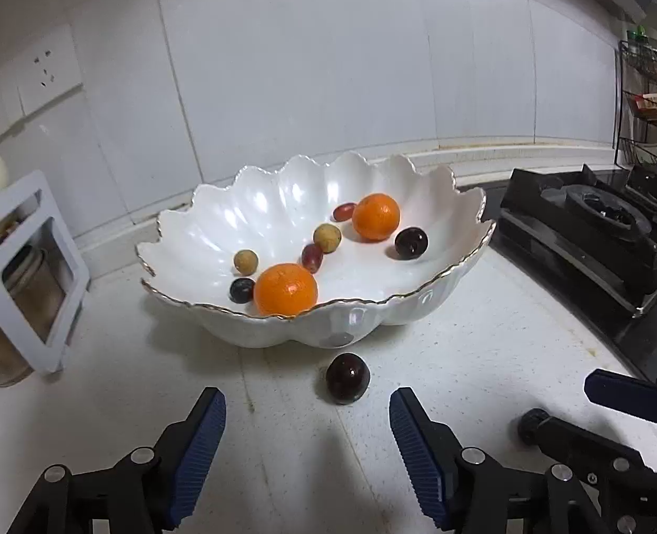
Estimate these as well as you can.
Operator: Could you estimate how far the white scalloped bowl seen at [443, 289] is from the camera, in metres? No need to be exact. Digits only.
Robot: 0.17
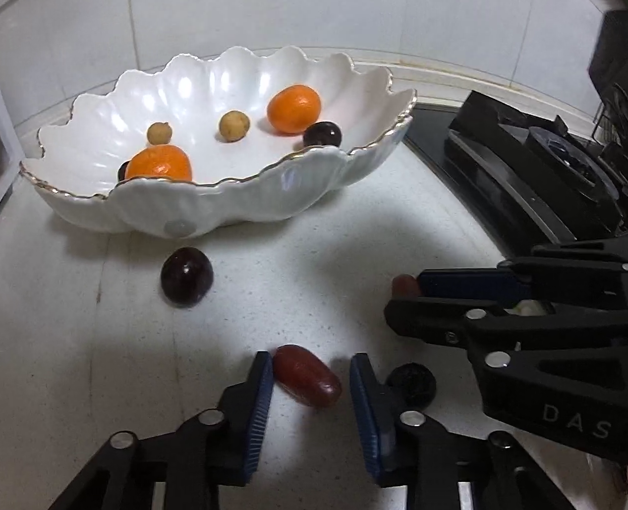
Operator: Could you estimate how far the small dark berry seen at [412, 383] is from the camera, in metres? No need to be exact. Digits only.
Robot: 0.11
